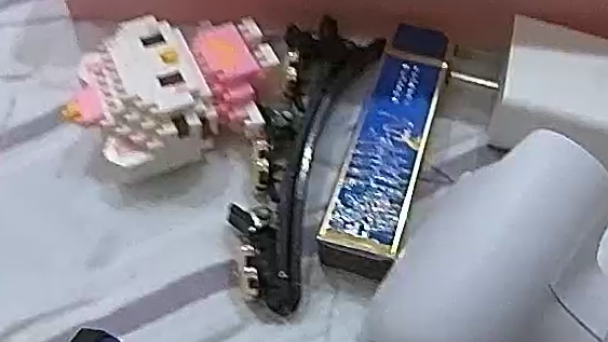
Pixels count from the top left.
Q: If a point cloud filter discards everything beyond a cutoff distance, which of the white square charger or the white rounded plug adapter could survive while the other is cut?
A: the white rounded plug adapter
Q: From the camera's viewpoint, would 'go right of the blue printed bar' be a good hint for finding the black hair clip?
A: no
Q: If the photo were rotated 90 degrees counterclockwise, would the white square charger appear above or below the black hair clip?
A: above
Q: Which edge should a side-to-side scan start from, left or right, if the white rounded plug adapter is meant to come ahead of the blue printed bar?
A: right
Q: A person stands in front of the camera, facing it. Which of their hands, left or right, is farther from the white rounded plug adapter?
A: right
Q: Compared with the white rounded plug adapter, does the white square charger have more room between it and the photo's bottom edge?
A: yes
